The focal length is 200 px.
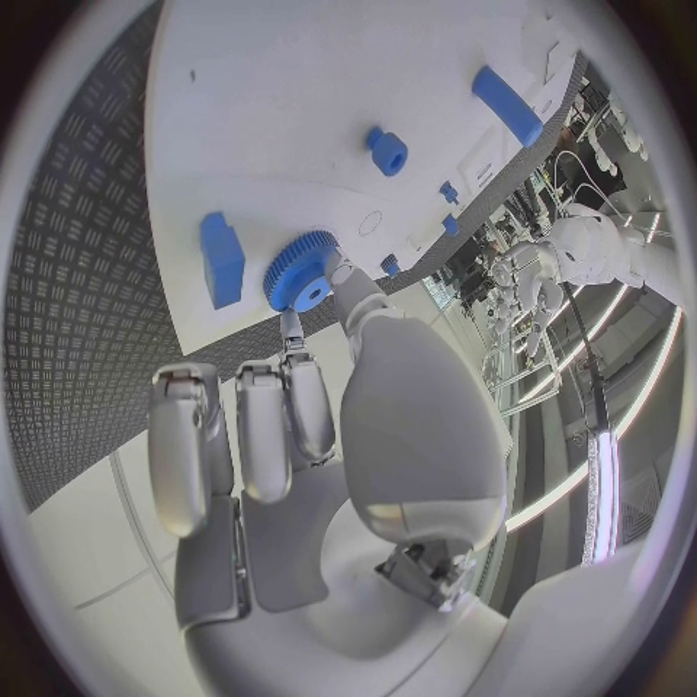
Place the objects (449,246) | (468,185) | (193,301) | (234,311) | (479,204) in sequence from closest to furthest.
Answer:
(193,301), (234,311), (468,185), (479,204), (449,246)

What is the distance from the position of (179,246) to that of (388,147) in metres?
0.091

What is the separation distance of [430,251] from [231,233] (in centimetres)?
42.6

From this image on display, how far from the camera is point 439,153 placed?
0.112 metres

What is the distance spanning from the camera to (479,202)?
0.982 feet

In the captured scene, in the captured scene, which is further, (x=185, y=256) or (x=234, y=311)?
(x=234, y=311)

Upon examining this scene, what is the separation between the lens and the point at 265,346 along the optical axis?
0.750 feet

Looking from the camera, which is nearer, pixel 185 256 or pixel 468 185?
pixel 185 256

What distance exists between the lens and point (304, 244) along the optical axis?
0.109 meters

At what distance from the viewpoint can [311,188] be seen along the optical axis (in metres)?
0.086

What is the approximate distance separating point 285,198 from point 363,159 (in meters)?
0.040

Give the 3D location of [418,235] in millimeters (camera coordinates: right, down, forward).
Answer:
(107, -126, 246)

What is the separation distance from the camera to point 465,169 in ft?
0.461

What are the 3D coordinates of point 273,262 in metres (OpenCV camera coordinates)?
(-0.042, -0.042, 0.112)

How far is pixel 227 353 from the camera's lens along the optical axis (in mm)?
175

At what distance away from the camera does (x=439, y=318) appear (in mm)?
1326

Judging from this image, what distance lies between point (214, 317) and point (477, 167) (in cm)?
27.4

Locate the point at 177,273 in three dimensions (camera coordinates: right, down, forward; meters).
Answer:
(-0.078, -0.028, 0.071)

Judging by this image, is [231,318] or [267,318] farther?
[267,318]

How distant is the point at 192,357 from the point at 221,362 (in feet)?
0.144

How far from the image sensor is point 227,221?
7.0 cm

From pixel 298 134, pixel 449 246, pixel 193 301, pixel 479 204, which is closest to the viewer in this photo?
pixel 298 134

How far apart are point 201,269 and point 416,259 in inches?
14.09
